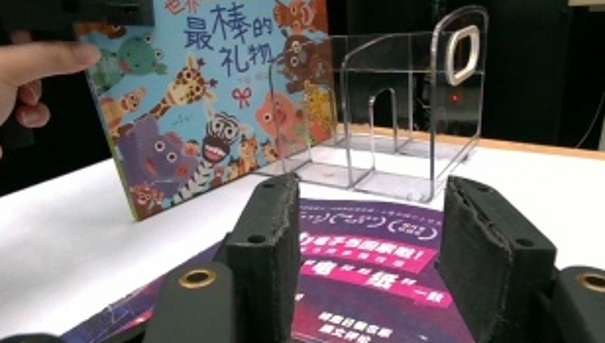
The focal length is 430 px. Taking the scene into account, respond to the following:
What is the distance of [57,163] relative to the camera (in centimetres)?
115.4

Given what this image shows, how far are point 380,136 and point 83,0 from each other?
33.4 cm

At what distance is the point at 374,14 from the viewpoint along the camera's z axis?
5.240 ft

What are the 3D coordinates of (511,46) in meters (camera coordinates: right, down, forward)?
(0.844, -0.507, 1.682)

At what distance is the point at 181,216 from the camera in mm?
397

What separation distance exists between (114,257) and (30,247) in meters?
0.090

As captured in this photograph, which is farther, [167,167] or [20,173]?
[20,173]

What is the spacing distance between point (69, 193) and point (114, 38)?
21.1cm

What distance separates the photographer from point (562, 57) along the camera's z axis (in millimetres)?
1415

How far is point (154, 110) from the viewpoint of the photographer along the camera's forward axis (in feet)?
1.274

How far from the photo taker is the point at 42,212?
1.457 feet

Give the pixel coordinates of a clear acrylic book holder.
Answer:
[413, 98]

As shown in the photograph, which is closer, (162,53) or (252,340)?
(252,340)

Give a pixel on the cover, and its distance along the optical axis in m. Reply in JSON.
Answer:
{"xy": [364, 285], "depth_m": 0.200}

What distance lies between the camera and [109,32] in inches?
13.77

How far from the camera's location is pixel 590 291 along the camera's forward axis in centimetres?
6.2

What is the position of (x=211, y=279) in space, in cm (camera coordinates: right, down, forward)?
(-1.5, 1.8, 7.2)

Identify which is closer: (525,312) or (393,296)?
(525,312)

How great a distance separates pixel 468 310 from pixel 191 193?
1.209 feet
